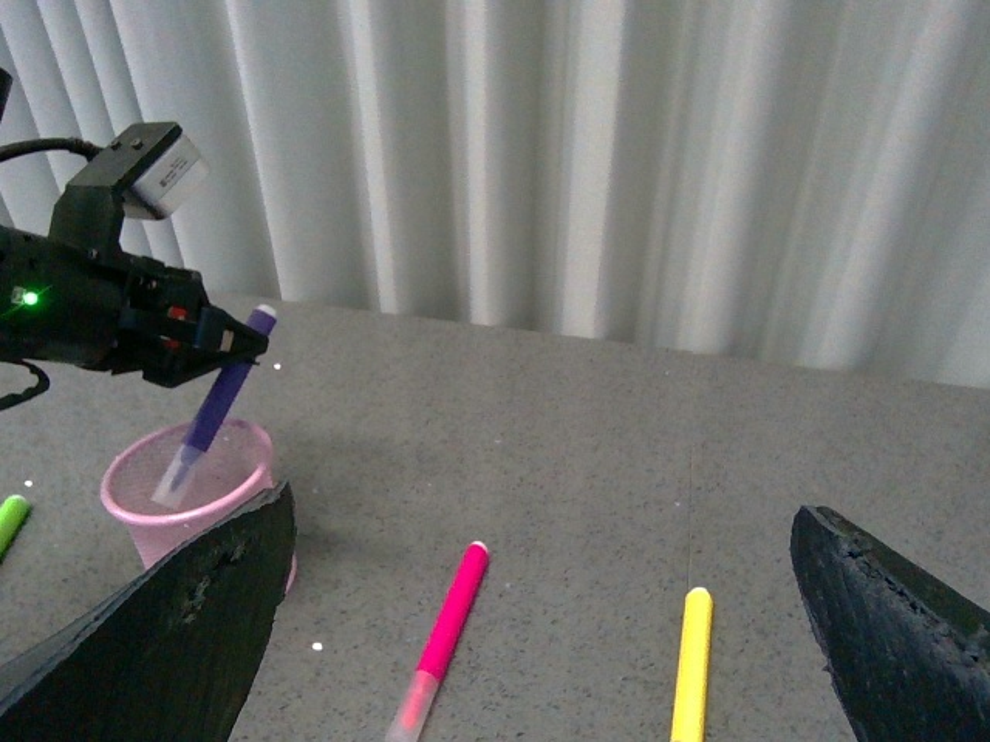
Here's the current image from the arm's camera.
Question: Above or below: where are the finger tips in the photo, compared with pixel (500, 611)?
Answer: above

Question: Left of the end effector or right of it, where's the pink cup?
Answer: left

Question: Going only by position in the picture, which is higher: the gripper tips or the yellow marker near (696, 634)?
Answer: the gripper tips

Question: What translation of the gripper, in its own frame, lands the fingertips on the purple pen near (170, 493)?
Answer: left 208 mm, down 181 mm and forward 214 mm

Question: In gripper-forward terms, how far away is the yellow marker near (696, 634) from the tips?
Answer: 152 mm

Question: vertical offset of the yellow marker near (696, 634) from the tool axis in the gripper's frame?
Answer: down 229 mm

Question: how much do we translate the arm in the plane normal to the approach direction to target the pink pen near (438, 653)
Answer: left 40 mm and down 230 mm

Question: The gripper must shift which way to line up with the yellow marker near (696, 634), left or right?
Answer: right

